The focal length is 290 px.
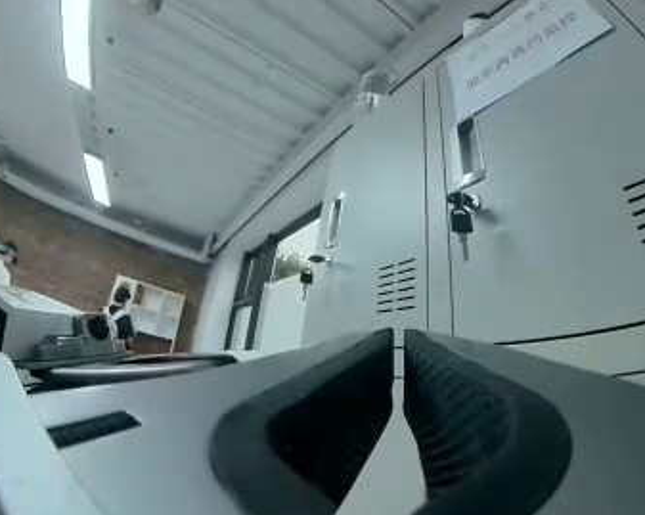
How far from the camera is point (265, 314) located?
3.067m

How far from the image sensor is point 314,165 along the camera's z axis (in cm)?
209.5

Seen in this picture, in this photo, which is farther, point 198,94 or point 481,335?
point 198,94

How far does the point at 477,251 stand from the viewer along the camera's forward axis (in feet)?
0.817

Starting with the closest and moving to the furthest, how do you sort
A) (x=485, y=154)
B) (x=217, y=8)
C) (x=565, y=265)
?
(x=565, y=265) → (x=485, y=154) → (x=217, y=8)

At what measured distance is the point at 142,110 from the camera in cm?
215.2

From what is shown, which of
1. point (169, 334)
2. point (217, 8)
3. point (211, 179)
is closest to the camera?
point (217, 8)

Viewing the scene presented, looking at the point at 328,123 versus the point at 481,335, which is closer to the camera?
the point at 481,335

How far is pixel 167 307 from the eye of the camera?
14.394 ft

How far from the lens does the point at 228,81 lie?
173.9cm

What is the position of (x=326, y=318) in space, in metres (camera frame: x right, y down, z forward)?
(0.004, 0.097, 0.469)

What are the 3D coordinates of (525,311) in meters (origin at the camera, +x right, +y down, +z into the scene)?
(0.156, 0.050, 0.195)

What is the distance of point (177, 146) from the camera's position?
8.423 ft

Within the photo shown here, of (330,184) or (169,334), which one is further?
(169,334)

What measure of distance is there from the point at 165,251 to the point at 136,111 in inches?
108.28

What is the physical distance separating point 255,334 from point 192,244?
2.286m

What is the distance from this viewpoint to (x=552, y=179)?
0.188 meters

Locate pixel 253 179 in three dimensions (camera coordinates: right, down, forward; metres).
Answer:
(-0.711, -0.762, 2.893)

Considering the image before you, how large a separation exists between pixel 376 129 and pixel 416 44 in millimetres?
1031

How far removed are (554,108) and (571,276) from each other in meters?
0.164

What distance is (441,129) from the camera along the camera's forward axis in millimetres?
335

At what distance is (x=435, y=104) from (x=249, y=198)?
3.064m

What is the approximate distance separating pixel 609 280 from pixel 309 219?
2672 millimetres
